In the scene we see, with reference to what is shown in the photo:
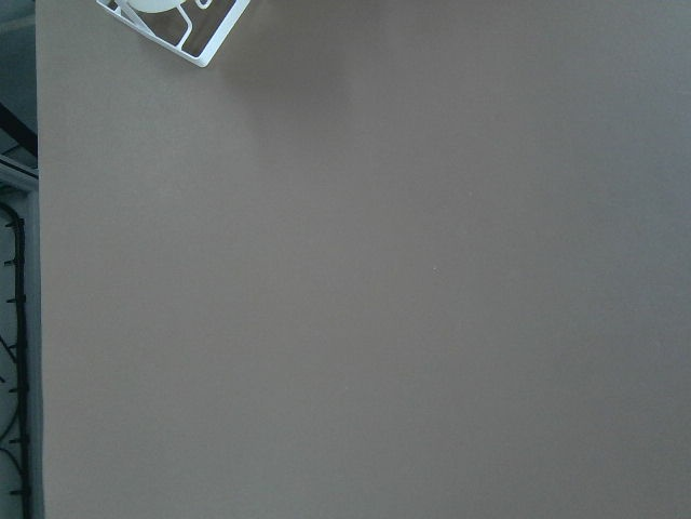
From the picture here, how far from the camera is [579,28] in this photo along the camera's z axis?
0.407m

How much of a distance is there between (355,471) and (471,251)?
0.624 feet

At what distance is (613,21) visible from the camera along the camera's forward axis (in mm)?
403

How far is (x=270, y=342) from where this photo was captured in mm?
407

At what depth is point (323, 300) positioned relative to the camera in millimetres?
406

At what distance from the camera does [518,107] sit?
1.327ft

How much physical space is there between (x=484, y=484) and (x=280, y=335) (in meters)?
0.189

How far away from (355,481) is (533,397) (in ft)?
0.481

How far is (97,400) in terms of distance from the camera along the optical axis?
1.389 ft

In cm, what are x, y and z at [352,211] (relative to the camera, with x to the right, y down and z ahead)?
(0.5, -4.2, 41.4)

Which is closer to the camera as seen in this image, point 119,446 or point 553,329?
point 553,329

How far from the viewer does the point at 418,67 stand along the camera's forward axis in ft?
1.392

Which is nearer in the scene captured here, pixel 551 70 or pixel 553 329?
pixel 553 329

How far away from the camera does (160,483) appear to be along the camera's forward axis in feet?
1.323

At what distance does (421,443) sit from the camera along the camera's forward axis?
1.232ft

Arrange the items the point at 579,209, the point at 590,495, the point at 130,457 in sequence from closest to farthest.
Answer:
the point at 590,495, the point at 579,209, the point at 130,457

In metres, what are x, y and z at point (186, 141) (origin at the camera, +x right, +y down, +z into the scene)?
(-0.143, -0.108, 0.449)

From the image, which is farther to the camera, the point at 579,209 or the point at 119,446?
the point at 119,446

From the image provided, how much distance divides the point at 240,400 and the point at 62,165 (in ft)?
0.907

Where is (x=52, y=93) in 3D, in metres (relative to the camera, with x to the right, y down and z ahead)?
(-0.283, -0.163, 0.482)

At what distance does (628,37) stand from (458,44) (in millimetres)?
133

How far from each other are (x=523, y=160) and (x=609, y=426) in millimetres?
207

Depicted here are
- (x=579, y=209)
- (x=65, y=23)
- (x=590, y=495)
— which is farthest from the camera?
(x=65, y=23)
